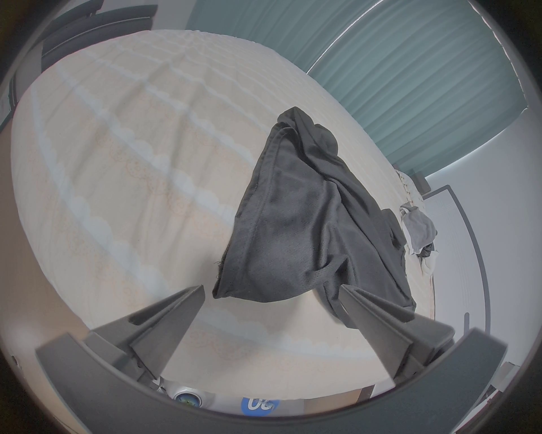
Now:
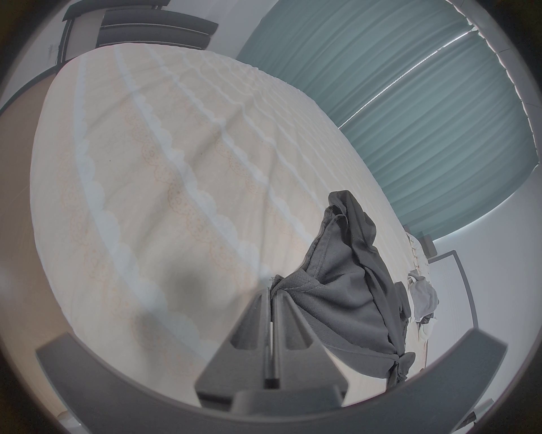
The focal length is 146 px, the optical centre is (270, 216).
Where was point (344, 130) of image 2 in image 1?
[313, 74]
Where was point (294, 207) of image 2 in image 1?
[221, 125]
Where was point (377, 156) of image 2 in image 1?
[353, 96]
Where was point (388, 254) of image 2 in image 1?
[369, 181]
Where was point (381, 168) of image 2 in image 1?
[360, 107]
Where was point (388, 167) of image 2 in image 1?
[366, 106]
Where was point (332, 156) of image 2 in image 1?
[286, 90]
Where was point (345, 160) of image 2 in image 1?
[306, 95]
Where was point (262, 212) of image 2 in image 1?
[180, 131]
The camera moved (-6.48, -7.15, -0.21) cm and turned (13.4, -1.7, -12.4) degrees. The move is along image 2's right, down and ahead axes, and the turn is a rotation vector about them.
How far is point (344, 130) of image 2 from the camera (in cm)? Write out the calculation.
In image 1: (313, 74)
Lens distortion: too large to triangulate
Depth by eye ≈ 126.5 cm
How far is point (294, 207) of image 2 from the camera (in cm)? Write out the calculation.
In image 1: (221, 125)
Lens distortion: too large to triangulate
Depth by eye ≈ 18.6 cm
